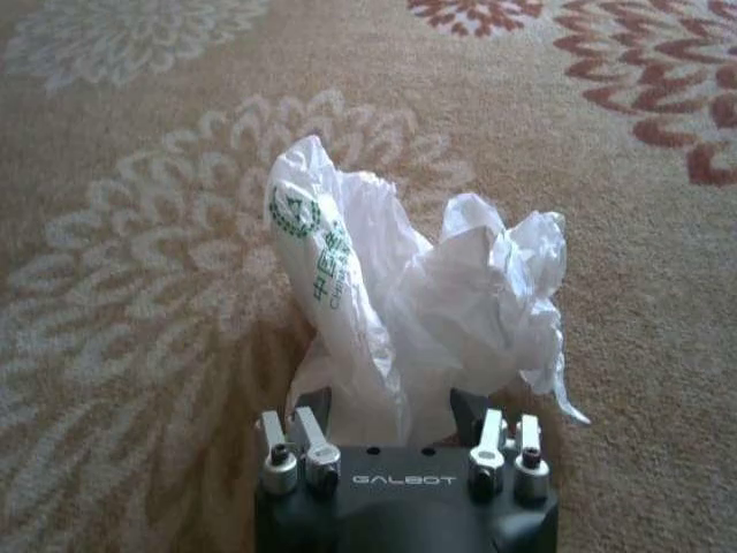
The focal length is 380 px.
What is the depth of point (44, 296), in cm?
32.2
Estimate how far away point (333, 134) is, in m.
0.426
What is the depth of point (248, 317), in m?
0.297
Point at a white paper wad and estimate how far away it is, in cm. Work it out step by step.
Position in the image: (416, 319)
Endpoints: (296, 298), (565, 267)
Apparent size = sqrt((565 - 296)^2 + (298 - 267)^2) = 271 px
Real size: about 16.2 cm
Depth = focal length * real size / apparent size = 380 * 16.2 / 271 = 22.7 cm
